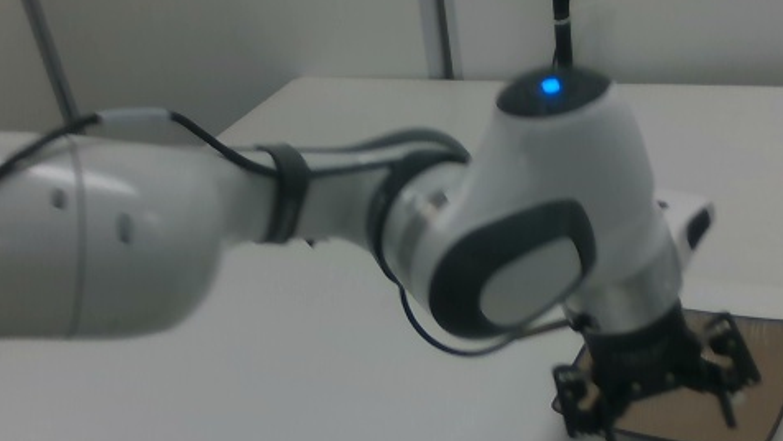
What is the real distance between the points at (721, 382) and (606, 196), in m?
0.235
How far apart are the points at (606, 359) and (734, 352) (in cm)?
10.2
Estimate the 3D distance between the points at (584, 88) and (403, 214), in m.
0.136
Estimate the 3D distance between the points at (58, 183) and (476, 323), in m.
0.264
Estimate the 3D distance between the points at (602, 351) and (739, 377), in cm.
12.9
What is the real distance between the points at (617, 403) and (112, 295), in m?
0.426
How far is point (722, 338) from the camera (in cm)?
73.8
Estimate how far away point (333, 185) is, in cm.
67.1
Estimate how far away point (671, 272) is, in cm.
67.5
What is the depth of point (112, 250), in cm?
49.5
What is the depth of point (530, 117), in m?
0.594
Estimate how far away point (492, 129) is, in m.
0.615
